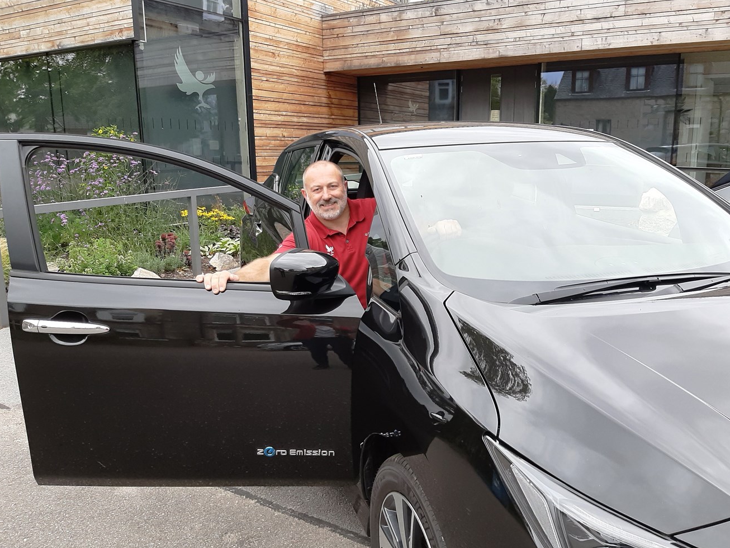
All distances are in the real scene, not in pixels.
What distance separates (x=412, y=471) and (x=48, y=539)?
1.91m

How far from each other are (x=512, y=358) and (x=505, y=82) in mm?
11476

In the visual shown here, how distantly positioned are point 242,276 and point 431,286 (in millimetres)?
1010

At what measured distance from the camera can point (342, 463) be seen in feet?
7.41

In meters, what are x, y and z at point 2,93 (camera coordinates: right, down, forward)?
(-6.68, -3.33, 11.75)

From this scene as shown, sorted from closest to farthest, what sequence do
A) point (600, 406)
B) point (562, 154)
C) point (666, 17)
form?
point (600, 406) < point (562, 154) < point (666, 17)

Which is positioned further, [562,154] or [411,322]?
[562,154]

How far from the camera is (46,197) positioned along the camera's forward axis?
8.76 m

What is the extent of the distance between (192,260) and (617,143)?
17.1 feet

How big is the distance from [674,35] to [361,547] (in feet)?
30.4

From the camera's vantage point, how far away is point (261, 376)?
2241 mm

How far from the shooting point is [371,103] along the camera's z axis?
13511 millimetres

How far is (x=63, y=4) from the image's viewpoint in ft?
33.2

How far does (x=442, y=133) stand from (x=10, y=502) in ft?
8.85

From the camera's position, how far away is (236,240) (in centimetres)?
876

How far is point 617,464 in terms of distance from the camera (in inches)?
50.6

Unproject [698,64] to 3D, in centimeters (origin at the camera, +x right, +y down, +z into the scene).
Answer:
(556, -350, 1036)

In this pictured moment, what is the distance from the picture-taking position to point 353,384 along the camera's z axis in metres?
2.16

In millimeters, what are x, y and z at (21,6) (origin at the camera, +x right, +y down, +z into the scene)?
(-5743, -4464, 10663)

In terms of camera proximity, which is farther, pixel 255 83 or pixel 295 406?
pixel 255 83

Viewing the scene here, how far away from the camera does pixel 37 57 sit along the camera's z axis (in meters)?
11.0

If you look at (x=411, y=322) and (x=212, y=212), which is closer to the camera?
(x=411, y=322)

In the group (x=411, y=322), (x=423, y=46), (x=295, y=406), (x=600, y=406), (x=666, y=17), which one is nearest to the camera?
(x=600, y=406)
